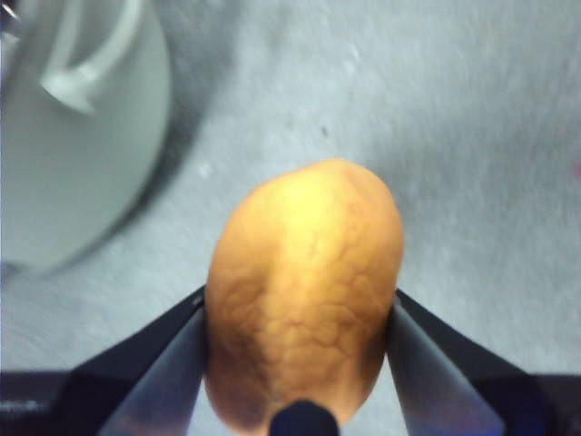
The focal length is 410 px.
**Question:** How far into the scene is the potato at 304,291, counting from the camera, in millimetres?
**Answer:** 93 mm

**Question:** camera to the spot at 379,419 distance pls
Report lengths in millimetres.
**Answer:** 247 mm

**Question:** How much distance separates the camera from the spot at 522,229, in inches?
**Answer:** 10.0 in

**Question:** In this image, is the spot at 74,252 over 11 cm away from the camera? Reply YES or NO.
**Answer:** YES

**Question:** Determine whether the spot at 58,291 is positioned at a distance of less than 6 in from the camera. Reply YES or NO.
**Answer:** NO

